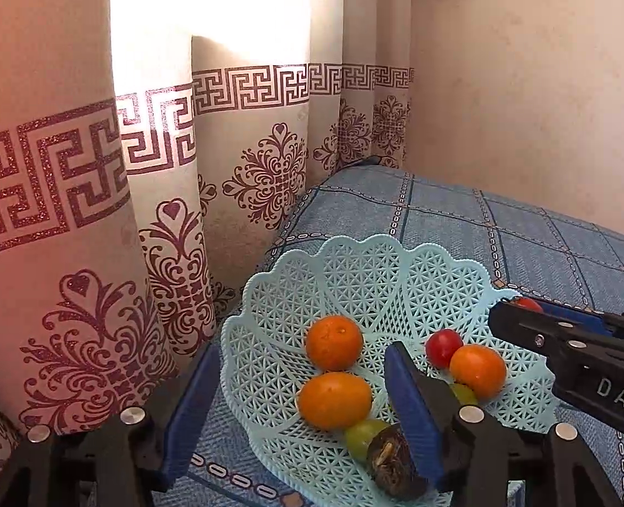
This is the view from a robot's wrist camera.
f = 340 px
Question: How far is the surface at 95,200 from the surface at 23,174?
Answer: 3.5 centimeters

Question: Is the surface at 56,276 less than 20 centimeters out from the lens? (Y/N)
Answer: Y

Question: camera-to-surface at 126,53 minus camera-to-surface at 47,68?
Answer: 5.5 centimeters

Question: Would you say the surface at 23,174 or the surface at 184,488 is farther from the camera?
Answer: the surface at 184,488

Question: between the surface at 284,212 and the surface at 95,200 which is further from camera
Answer: the surface at 284,212

